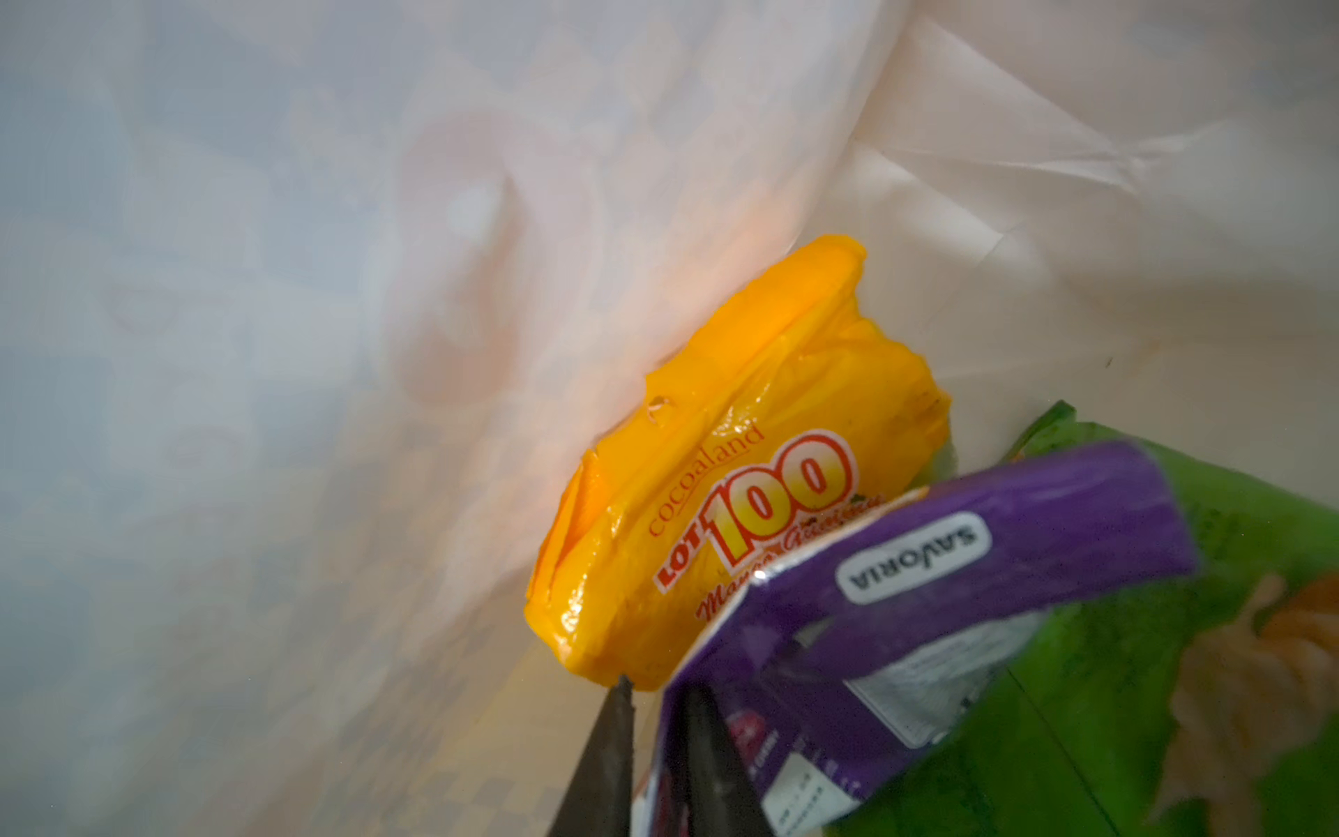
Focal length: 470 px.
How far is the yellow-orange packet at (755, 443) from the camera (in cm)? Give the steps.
Actual size ≈ 12.2 cm
Edge pixels: (530, 624), (886, 339)
Size in the image = √((886 − 530)² + (624 − 339)²) = 456 px
Depth = focal length × actual size ÷ size in the image = 470 × 12.2 ÷ 456 = 12.6 cm
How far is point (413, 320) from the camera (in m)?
0.07
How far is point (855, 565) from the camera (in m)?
0.07
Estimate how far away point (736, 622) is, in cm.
8.0
